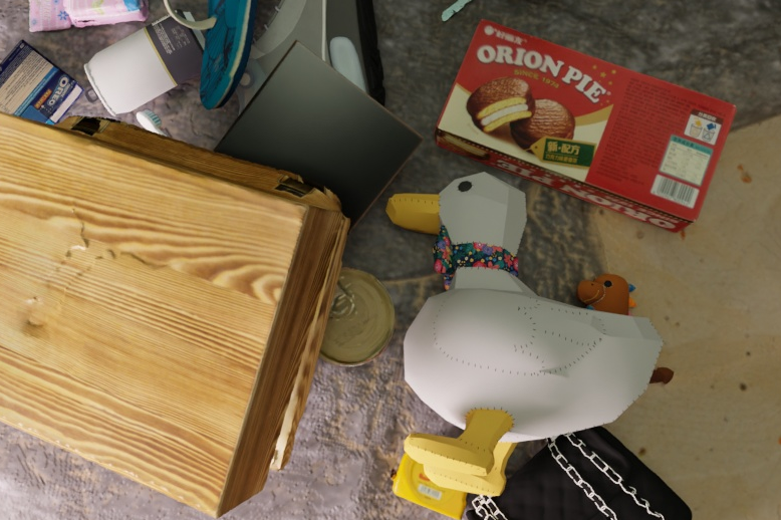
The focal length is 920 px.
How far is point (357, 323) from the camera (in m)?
0.805
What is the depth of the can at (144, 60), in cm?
89.6
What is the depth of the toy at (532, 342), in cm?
75.8
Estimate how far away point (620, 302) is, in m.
0.765
